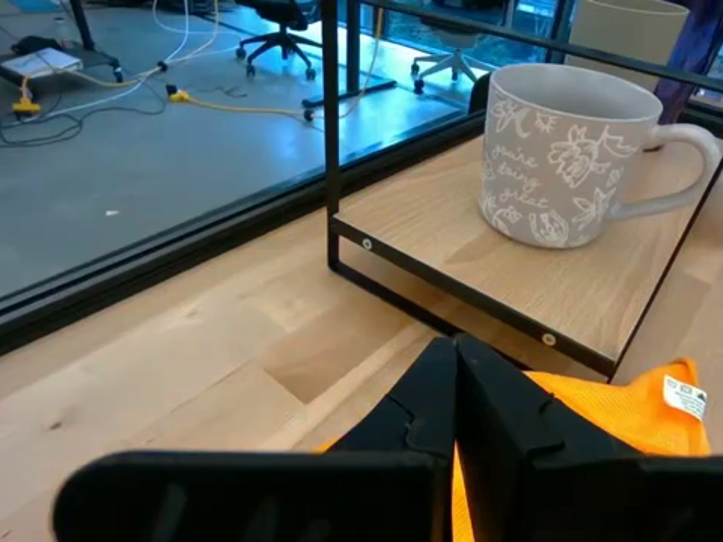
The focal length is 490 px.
* **depth difference (the point at (270,73) farther than the mug @ (564,152)):** 3.26m
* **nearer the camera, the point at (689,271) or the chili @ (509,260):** Can't see any chili
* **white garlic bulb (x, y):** No white garlic bulb in this image
